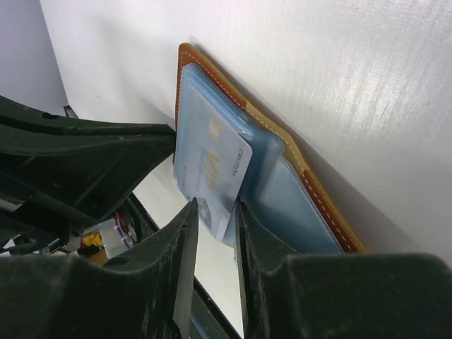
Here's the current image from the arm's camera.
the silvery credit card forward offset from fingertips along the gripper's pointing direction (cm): 2.0
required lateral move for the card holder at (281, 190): right
